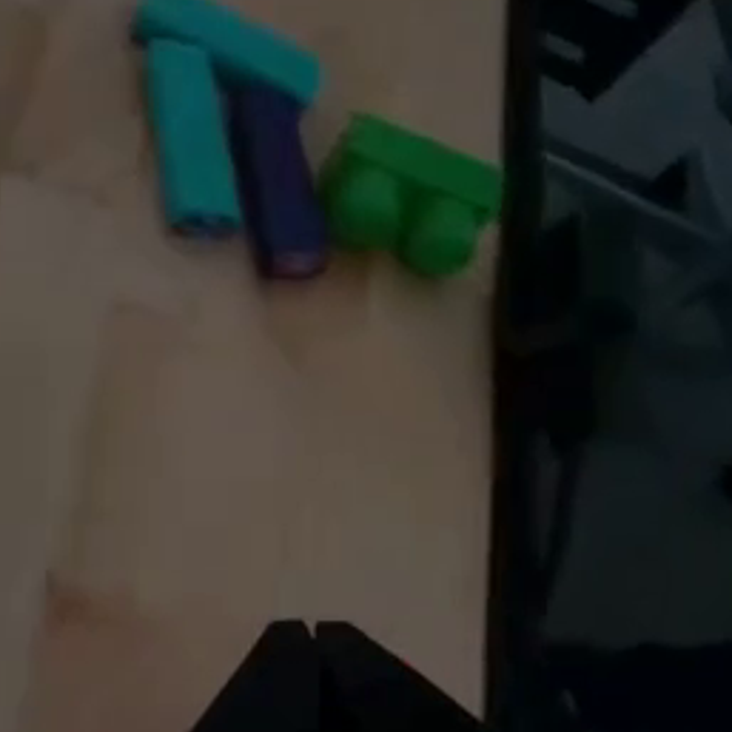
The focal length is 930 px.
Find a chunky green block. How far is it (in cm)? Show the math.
Position in the image: (414, 195)
Endpoints: (326, 168), (479, 231)
Span in pixels = √((479 - 326)² + (231 - 168)²) = 165 px
Physical span ≈ 6.2 cm
Depth = focal length · physical span / span in pixels = 930 · 6.2 / 165 = 34.9 cm
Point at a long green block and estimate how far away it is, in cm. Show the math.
Position in the image: (180, 78)
Endpoints: (157, 143), (225, 132)
Span in pixels = √((225 - 157)² + (143 - 132)²) = 69 px
Physical span ≈ 2.6 cm
Depth = focal length · physical span / span in pixels = 930 · 2.6 / 69 = 35.0 cm
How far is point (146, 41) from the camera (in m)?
0.355
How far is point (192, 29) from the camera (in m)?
0.348
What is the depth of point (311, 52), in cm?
38.8
